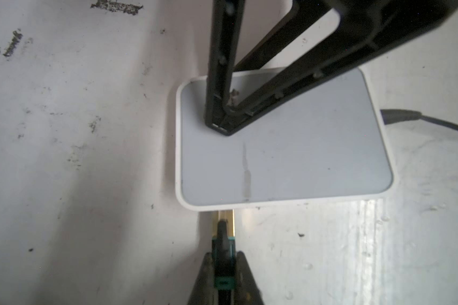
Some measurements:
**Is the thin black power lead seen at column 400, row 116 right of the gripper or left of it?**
Right.

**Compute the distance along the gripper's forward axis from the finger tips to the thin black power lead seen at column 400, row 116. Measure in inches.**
Roughly 1.7 inches ahead of the tips.

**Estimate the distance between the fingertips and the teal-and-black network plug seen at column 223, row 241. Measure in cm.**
approx 1.4 centimetres

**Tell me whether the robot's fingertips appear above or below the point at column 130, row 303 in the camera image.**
The robot's fingertips appear above the point at column 130, row 303 in the camera image.

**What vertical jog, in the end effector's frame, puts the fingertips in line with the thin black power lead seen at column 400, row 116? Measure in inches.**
You'd move 2.4 inches up.

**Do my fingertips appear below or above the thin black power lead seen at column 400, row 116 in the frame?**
In the frame, the fingertips are below the thin black power lead seen at column 400, row 116.

